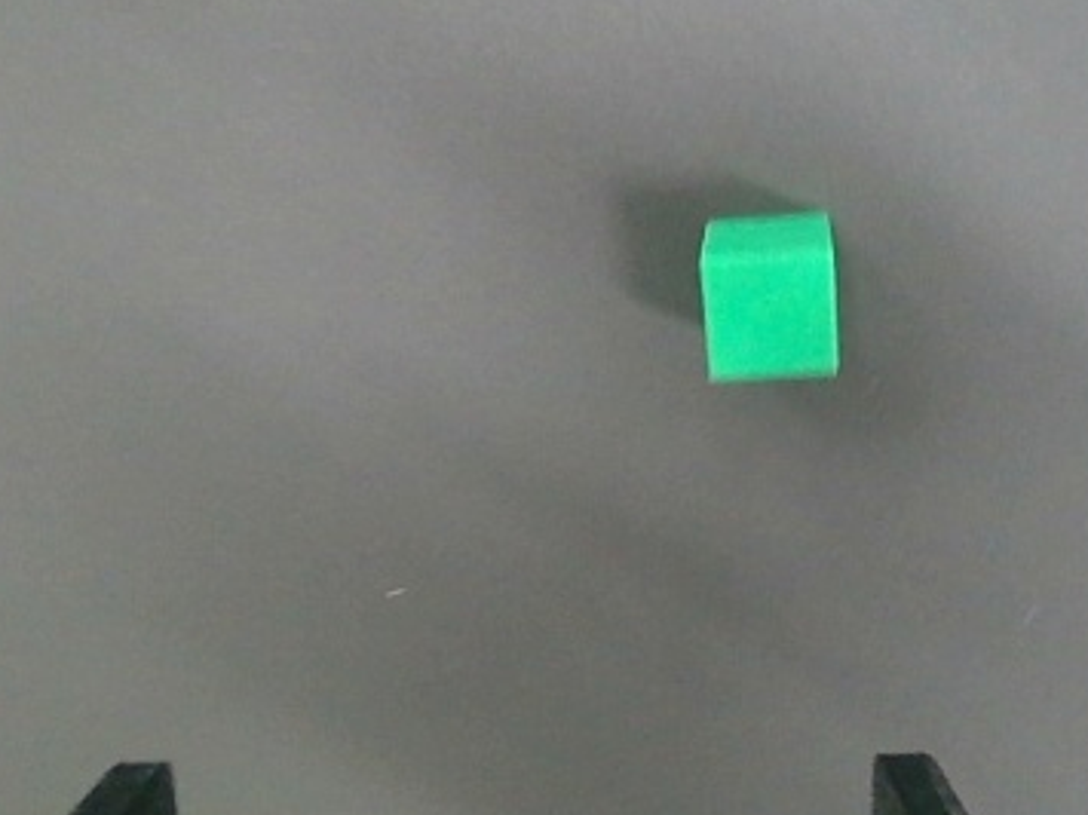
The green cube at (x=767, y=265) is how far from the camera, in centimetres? That's 31.3 cm.
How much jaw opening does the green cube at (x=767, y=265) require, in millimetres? 35 mm, roughly.
